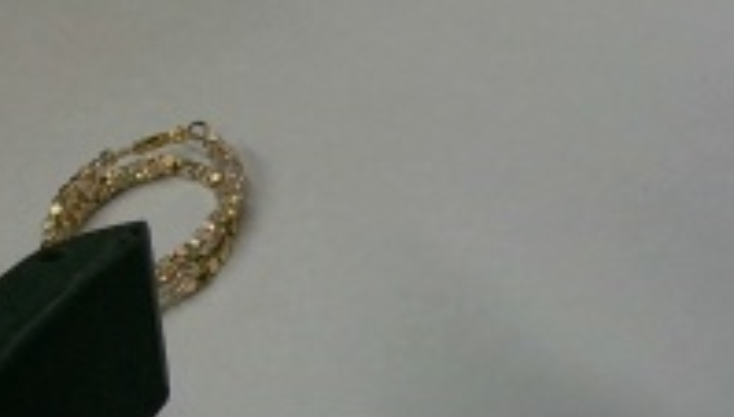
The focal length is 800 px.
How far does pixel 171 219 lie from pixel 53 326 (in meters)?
0.11

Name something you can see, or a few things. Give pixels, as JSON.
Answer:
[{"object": "coiled gold bracelet", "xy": [156, 201]}]

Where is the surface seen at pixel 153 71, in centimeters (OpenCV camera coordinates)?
(-5.4, -3.5, 21.6)

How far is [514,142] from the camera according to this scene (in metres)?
0.16

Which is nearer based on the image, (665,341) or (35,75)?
(665,341)

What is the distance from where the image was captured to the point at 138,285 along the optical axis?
0.280 feet

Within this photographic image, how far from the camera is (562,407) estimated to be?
0.410ft

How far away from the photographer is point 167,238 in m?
0.18

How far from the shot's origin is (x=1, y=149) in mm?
213

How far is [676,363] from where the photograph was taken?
0.404 ft

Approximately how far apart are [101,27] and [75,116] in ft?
0.12

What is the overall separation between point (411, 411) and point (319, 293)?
0.03 metres

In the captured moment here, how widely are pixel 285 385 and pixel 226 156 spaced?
0.193 feet

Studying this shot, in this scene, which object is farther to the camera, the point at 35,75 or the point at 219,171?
the point at 35,75

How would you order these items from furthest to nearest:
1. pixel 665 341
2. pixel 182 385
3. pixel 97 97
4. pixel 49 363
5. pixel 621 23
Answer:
pixel 97 97
pixel 621 23
pixel 182 385
pixel 665 341
pixel 49 363

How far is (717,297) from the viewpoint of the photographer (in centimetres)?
12.8

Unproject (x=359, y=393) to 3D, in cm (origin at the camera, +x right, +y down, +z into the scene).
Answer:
(-0.1, 3.1, 13.9)

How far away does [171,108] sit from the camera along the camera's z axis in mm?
204
